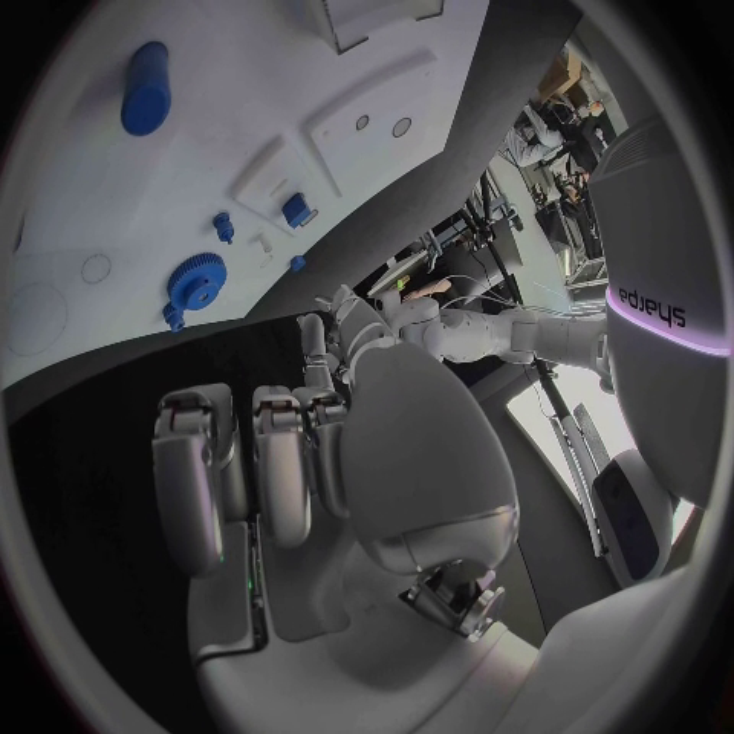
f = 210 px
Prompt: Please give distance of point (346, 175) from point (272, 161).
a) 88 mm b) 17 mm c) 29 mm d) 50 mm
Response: a)

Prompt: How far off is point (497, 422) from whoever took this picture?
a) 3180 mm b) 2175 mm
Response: b)

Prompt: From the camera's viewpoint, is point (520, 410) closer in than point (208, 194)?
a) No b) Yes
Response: a)

